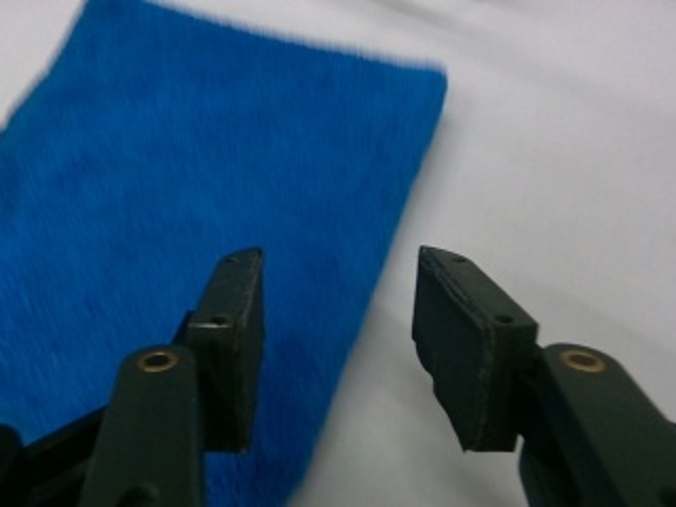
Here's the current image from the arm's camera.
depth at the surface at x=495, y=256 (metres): 0.140
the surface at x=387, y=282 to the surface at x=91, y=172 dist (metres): 0.118
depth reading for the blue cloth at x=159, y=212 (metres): 0.156
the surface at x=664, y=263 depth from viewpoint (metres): 0.135
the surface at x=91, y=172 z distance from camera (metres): 0.165
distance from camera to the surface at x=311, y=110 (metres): 0.170
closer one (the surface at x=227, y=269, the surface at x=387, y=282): surface at x=227, y=269
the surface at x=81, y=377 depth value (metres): 0.132
